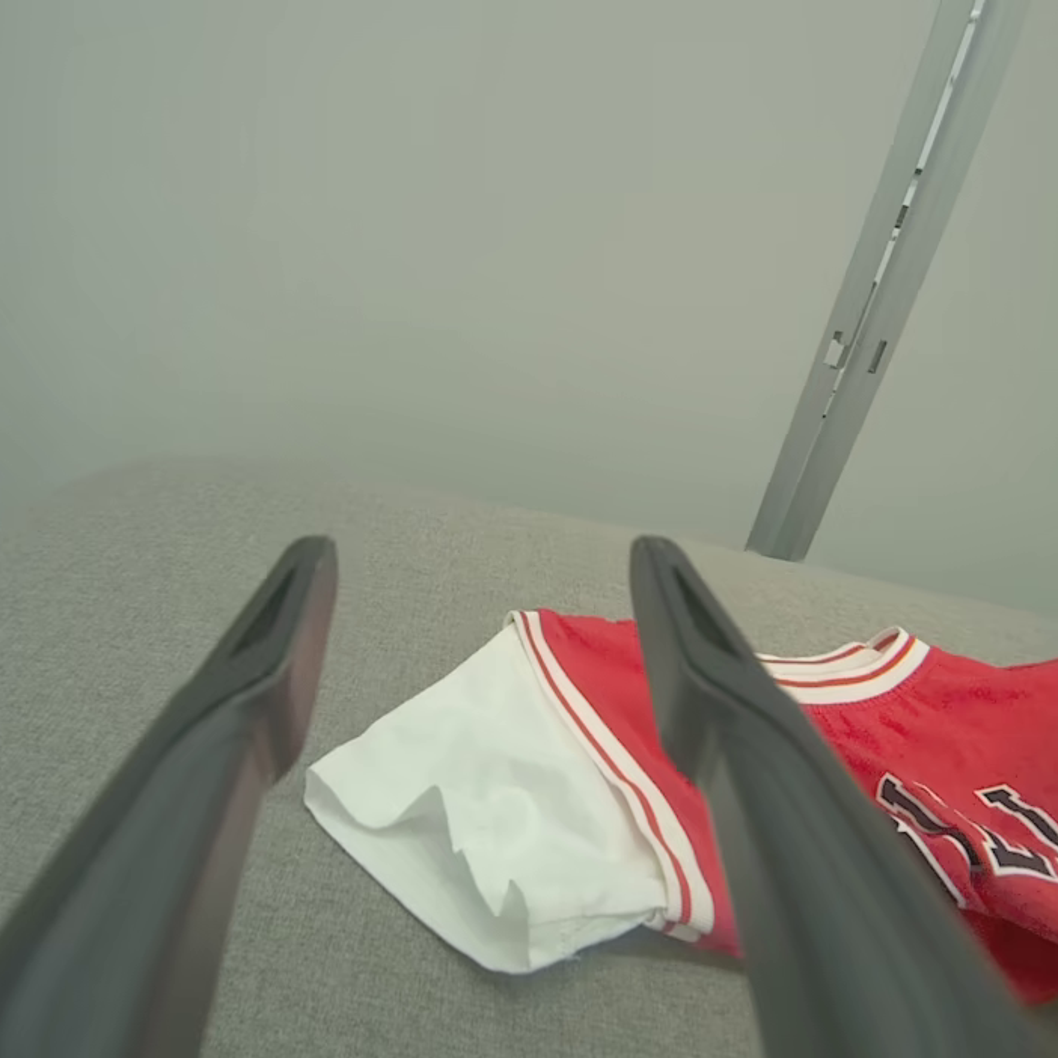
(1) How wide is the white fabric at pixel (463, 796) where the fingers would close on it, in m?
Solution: 0.089m.
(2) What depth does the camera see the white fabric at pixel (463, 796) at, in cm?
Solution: 27.6cm.
